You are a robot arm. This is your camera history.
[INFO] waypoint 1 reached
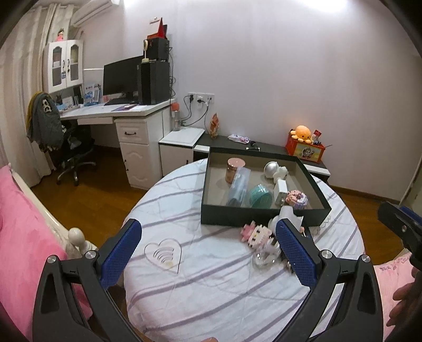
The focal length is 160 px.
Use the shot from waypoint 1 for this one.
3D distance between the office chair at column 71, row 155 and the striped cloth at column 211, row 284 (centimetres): 184
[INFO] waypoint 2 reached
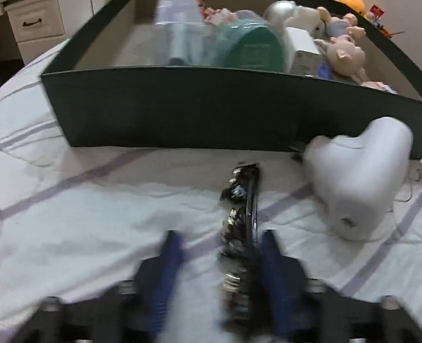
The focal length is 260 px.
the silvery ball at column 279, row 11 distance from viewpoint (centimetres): 23
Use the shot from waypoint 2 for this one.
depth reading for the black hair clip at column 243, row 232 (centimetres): 12
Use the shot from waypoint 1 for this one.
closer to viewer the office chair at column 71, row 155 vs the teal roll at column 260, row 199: teal roll
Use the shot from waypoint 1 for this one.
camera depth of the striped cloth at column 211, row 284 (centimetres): 20
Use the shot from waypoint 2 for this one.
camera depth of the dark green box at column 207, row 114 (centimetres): 13
